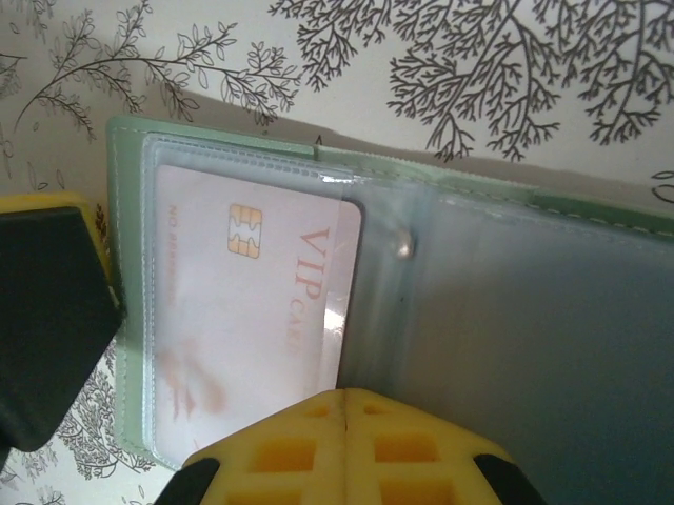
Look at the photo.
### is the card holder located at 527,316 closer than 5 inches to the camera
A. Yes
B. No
A

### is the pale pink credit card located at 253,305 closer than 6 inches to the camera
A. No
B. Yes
B

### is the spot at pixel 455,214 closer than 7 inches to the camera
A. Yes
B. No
A

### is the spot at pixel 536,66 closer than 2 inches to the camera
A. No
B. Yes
A

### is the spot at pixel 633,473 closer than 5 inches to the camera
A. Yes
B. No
A

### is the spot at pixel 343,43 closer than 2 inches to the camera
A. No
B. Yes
A

